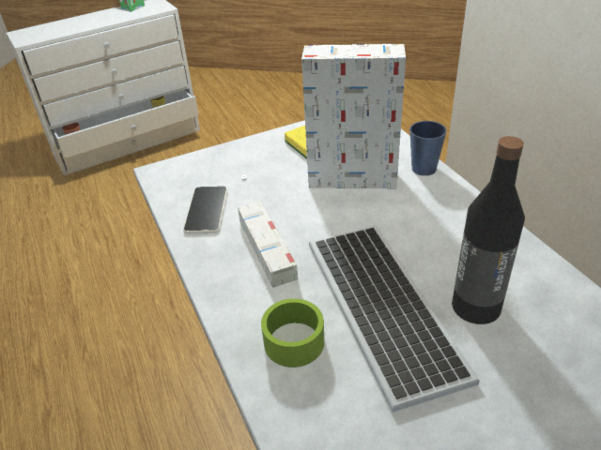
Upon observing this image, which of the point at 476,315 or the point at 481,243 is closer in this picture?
the point at 481,243

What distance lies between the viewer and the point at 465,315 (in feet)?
2.88

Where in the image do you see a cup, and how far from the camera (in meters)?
(424, 147), 1.134 meters

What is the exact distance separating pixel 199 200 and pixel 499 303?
601 millimetres

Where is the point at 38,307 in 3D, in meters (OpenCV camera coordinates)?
(-1.032, 0.323, 2.254)

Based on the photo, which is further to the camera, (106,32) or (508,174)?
(106,32)

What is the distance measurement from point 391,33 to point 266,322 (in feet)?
9.79

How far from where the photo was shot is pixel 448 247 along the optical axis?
101.4cm

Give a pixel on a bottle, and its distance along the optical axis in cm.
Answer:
(490,240), 77.2 cm

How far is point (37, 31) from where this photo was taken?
2679 millimetres

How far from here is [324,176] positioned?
3.780 feet

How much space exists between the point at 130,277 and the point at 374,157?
154.3 centimetres

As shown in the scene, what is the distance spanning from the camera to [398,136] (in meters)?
1.08

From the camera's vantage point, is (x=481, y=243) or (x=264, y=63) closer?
(x=481, y=243)

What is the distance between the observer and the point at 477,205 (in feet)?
2.54

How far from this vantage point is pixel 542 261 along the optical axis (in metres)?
0.98

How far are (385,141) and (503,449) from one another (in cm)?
58.2

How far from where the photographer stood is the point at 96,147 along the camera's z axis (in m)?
2.86

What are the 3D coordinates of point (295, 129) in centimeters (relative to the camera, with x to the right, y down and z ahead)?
(-1.2, -21.7, 130.9)
